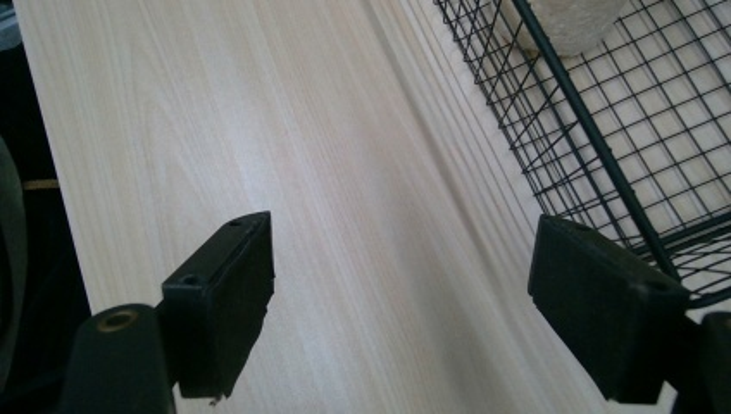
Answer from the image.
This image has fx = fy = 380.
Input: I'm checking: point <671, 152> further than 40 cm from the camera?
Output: No.
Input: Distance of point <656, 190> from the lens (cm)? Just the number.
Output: 17.7
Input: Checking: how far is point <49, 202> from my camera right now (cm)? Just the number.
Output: 33.2
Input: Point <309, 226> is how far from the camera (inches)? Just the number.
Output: 7.8
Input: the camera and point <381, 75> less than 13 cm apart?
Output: No.
